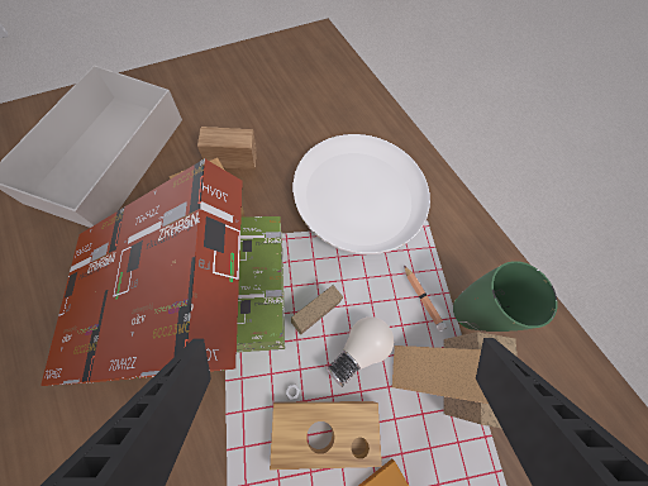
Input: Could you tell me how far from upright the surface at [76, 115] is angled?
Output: 0 deg
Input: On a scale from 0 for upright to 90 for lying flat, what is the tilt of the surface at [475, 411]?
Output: 1 deg
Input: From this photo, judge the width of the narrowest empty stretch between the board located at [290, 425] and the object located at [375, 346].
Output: 0.015 m
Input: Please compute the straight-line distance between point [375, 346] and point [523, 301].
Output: 0.169 m
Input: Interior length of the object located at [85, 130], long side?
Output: 0.190 m
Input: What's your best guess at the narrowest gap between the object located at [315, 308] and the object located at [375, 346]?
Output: 0.029 m
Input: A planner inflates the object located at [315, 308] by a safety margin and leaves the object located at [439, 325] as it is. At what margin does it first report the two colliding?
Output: 0.092 m
